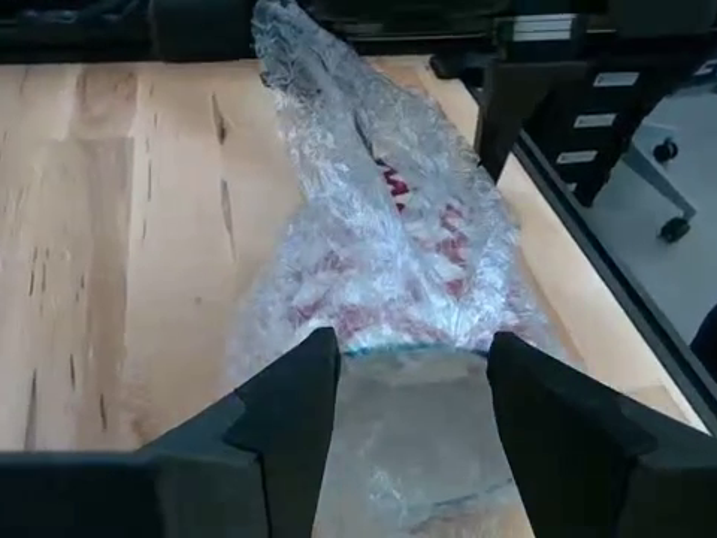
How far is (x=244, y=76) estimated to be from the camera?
1.093ft

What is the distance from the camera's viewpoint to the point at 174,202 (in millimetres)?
247

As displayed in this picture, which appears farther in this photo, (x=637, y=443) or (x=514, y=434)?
(x=514, y=434)

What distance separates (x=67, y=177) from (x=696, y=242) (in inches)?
57.97

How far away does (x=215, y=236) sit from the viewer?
0.772 ft

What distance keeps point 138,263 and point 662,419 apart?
0.211 metres

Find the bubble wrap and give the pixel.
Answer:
(384,224)

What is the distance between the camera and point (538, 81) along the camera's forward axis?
0.534 feet

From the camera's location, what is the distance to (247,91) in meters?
0.322

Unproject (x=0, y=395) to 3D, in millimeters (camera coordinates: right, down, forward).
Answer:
(-129, 45, 175)

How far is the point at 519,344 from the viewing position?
0.318ft

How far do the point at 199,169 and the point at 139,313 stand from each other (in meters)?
0.096

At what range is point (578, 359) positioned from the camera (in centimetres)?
20.9

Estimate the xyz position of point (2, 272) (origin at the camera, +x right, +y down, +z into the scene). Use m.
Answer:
(-0.152, 0.002, 0.209)

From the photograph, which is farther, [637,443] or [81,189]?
[81,189]

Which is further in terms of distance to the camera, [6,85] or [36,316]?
[6,85]

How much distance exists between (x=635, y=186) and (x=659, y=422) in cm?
156.7

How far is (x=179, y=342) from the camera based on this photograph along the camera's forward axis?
19.6 centimetres
